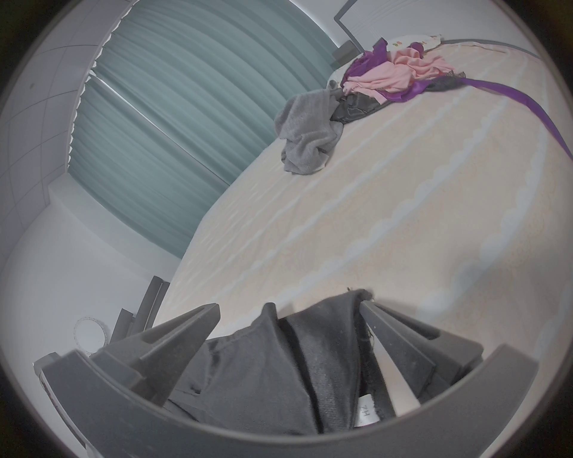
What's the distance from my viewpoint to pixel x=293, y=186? approx. 30.6 cm
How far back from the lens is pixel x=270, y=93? approx. 106.0 cm
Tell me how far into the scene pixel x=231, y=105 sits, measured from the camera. approx. 108.4 cm
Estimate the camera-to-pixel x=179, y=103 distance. approx. 98.0 cm
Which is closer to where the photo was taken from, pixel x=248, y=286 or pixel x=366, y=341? pixel x=366, y=341
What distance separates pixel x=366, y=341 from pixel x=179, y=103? approx. 182.2 cm
